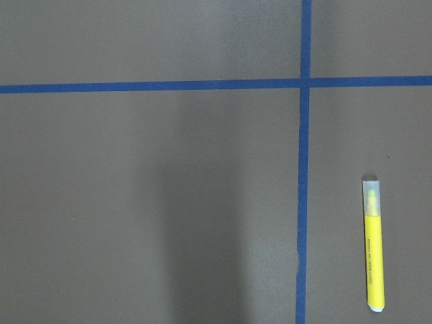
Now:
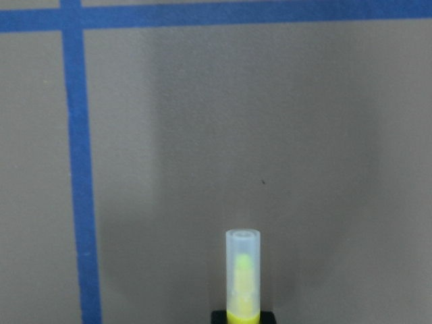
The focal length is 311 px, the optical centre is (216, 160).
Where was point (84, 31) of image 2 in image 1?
[310, 88]
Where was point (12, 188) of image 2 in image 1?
[272, 154]
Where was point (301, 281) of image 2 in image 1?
[404, 205]
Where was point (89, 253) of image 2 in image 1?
[304, 185]
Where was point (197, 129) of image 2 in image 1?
[358, 132]
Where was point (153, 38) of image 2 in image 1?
[341, 91]
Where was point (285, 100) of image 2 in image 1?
[401, 120]
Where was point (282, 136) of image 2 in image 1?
[399, 137]
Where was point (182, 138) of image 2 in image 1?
[351, 136]
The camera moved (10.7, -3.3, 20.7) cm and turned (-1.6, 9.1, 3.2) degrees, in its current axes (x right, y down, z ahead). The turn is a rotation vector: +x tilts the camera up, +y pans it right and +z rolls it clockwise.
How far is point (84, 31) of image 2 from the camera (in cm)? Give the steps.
Same point in image 1: (310, 88)
Lens distortion: small
Corrected for the turn = (310, 88) rotated by (1.6, -9.1, -3.2) degrees = (254, 78)
Parallax in x = 254 - 84 = 170 px
Pixels from centre = 254 - 216 = 38 px
Depth = (focal length * move right - pixels from centre * move ahead) / parallax = (311 * 10.7 - 38 * 20.7) / 170 = (3327.7 - 786.6) / 170 = 2541.1 / 170 = 14.9 cm
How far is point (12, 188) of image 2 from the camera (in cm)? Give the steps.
Same point in image 1: (272, 154)
Lens distortion: small
Corrected for the turn = (272, 154) rotated by (1.6, -9.1, -3.2) degrees = (221, 144)
Parallax in x = 221 - 12 = 209 px
Pixels from centre = 221 - 216 = 5 px
Depth = (focal length * move right - pixels from centre * move ahead) / parallax = (311 * 10.7 - 5 * 20.7) / 209 = (3327.7 - 103.5) / 209 = 3224.2 / 209 = 15.4 cm
